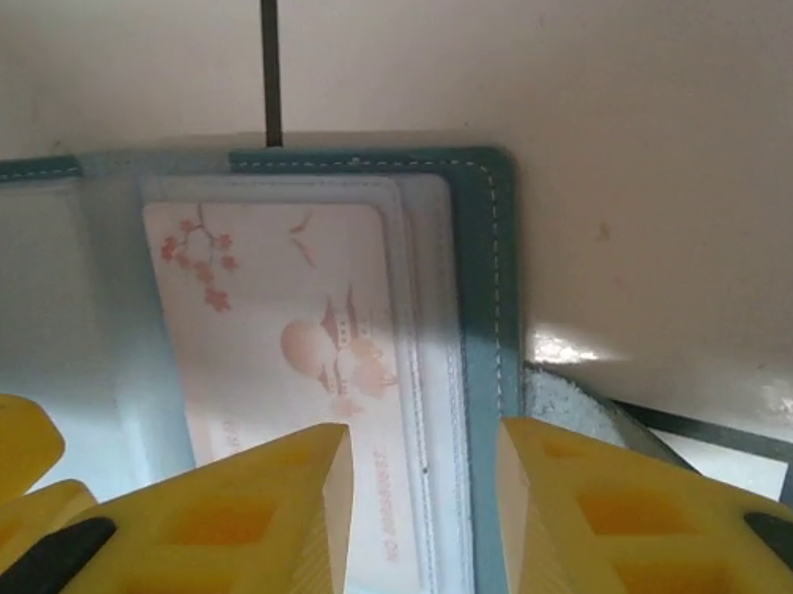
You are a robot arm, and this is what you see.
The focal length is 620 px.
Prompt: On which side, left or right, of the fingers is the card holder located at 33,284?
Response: The card holder located at 33,284? left.

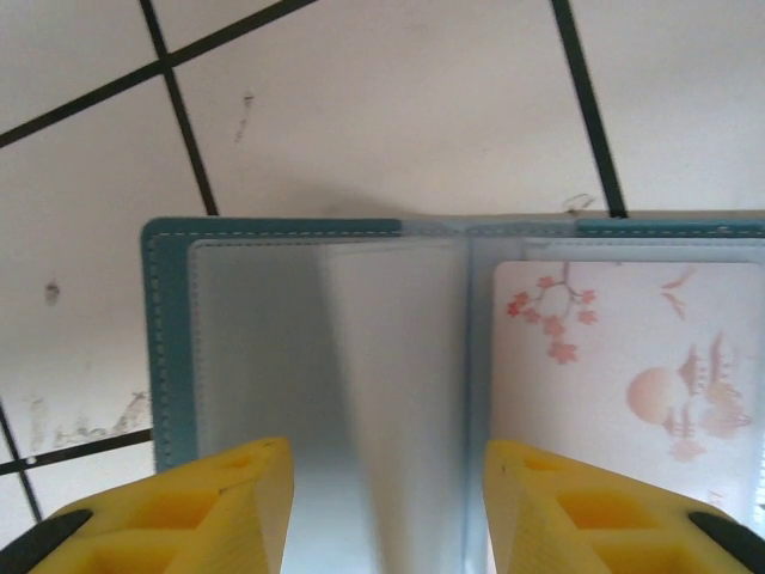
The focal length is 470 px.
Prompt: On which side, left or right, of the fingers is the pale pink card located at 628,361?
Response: The pale pink card located at 628,361? right.

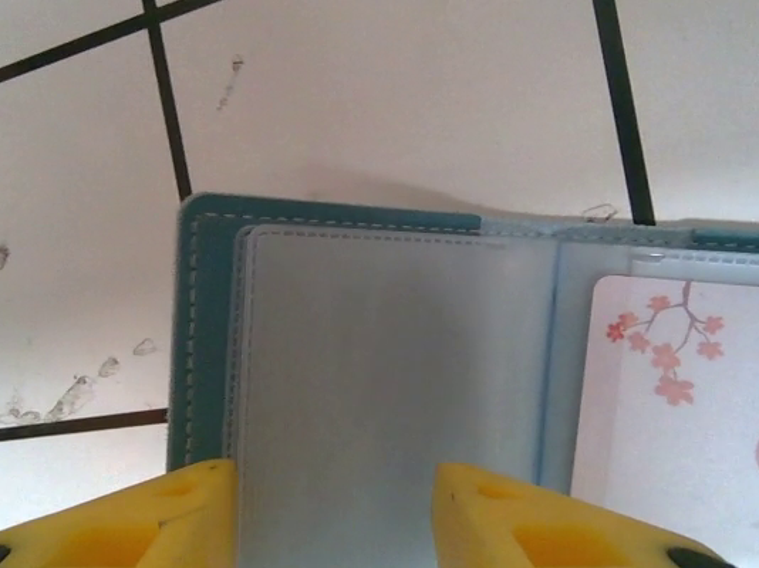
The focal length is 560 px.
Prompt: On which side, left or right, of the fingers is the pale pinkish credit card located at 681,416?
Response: The pale pinkish credit card located at 681,416? right.

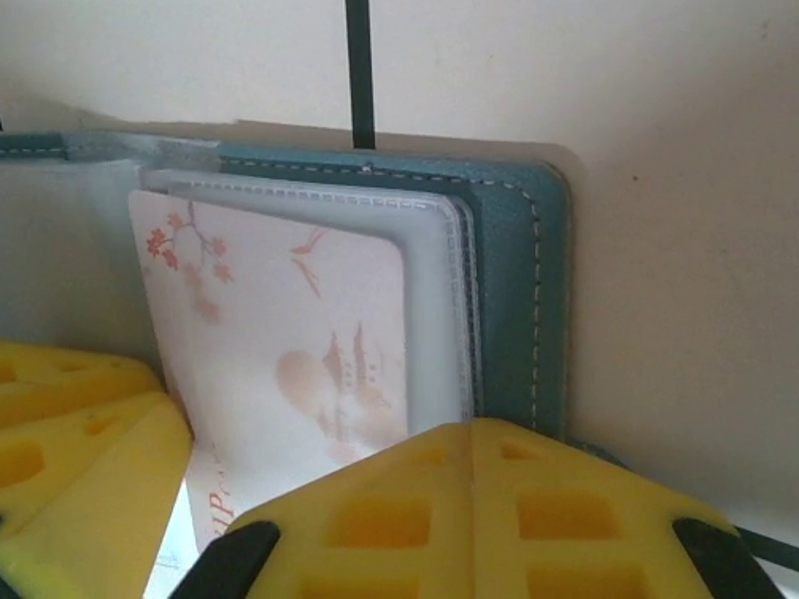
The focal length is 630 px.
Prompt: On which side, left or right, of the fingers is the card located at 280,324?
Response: The card located at 280,324? left.

